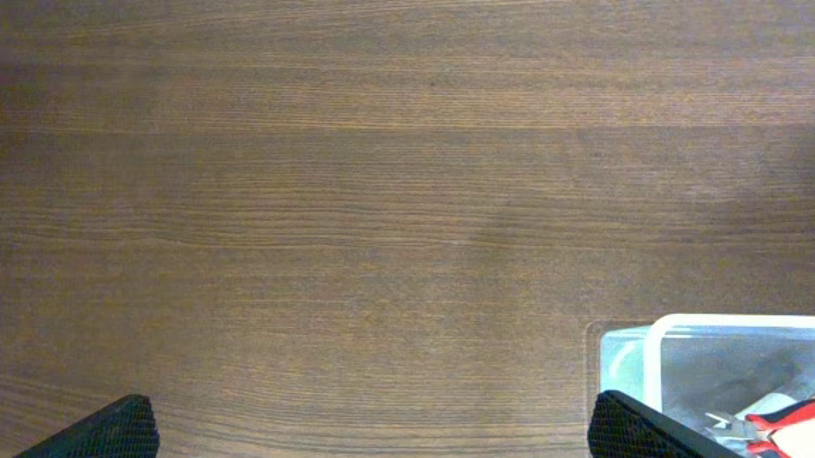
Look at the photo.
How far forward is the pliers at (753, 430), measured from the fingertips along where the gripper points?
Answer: 16.6cm
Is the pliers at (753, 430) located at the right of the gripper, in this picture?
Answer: yep
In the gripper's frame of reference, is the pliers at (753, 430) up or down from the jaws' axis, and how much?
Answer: 18.2cm down
